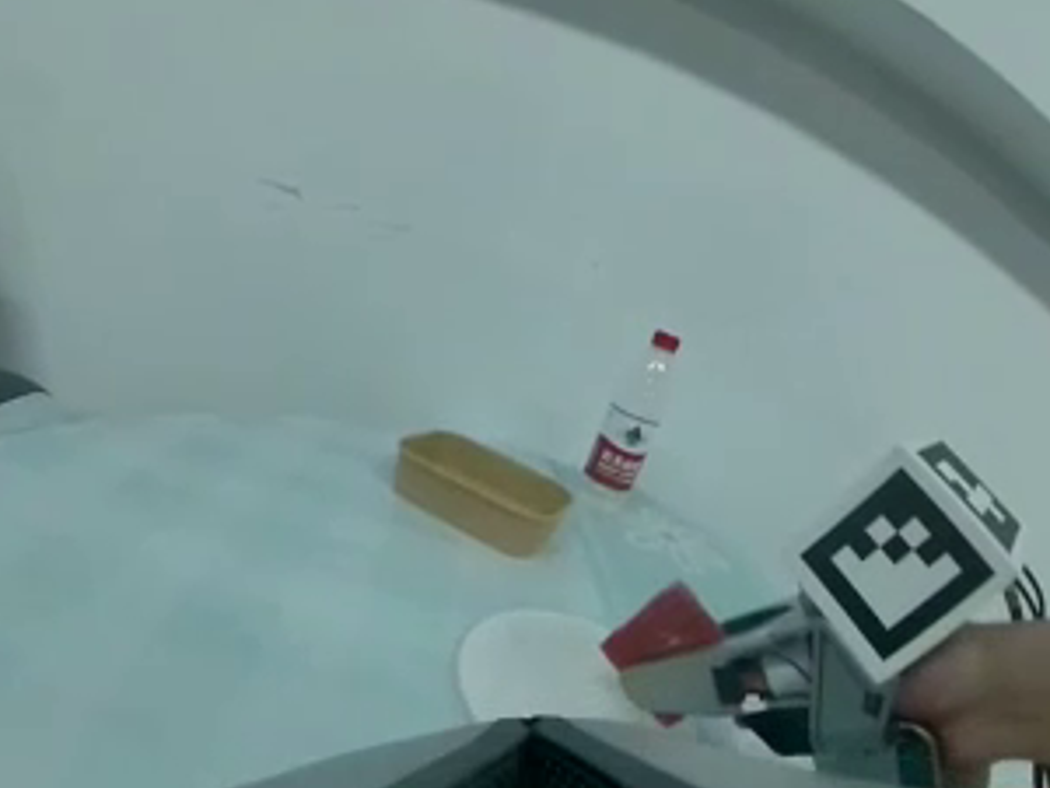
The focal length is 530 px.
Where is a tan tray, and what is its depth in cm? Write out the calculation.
Position in the image: (488, 509)
Edges: (400, 452), (550, 527)
Apparent size = sqrt((550 - 400)^2 + (527 - 452)^2) = 168 px
Physical size: about 15.0 cm
Depth = focal length * physical size / apparent size = 530 * 15.0 / 168 = 47.3 cm
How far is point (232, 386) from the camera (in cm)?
77.1
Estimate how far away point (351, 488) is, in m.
0.468
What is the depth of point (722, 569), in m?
0.623
